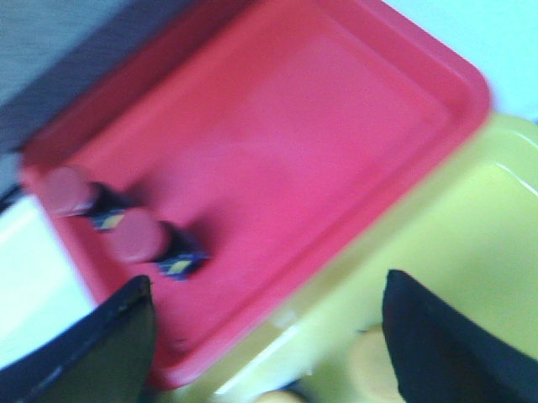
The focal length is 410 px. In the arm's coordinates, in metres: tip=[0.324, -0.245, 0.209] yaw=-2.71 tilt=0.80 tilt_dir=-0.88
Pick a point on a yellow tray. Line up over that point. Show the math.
Yellow tray: pixel (471, 243)
Going straight down, the gripper lands at: (347, 343)
Offset right in the image ≈ 0.090 m
Offset up in the image ≈ 0.062 m
Image right, in the arm's axes = (cos(yaw), sin(yaw)) = (cos(-2.71), sin(-2.71)) = (-0.908, -0.418)
Image up, in the arm's axes = (-sin(yaw), cos(yaw)) = (0.418, -0.908)
Move = offset right × image right + offset up × image up = 0.090 × (-0.908, -0.418) + 0.062 × (0.418, -0.908) = (-0.056, -0.094) m
New position = tip + move = (0.324, -0.245) + (-0.056, -0.094) = (0.268, -0.339) m
Length of the move = √((-0.056)² + (-0.094)²) = 0.109 m
Lined up before moving (within 0.02 m)? 0.109 ≥ 0.02, so no
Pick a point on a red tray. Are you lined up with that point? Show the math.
Red tray: pixel (336, 126)
Going straight down, the gripper lands at: (347, 343)
Offset right in the image ≈ 0.008 m (measured parallel to the ground, though from here the point appears left of the landing spot)
Offset up in the image ≈ 0.166 m
Image right, in the arm's axes = (cos(yaw), sin(yaw)) = (cos(-2.71), sin(-2.71)) = (-0.908, -0.418)
Image up, in the arm's axes = (-sin(yaw), cos(yaw)) = (0.418, -0.908)
Move = offset right × image right + offset up × image up = 0.008 × (-0.908, -0.418) + 0.166 × (0.418, -0.908) = (0.062, -0.154) m
New position = tip + move = (0.324, -0.245) + (0.062, -0.154) = (0.386, -0.399) m
Length of the move = √(0.062² + (-0.154)²) = 0.166 m
Lined up (within 0.02 m)? 0.166 ≥ 0.02, so no
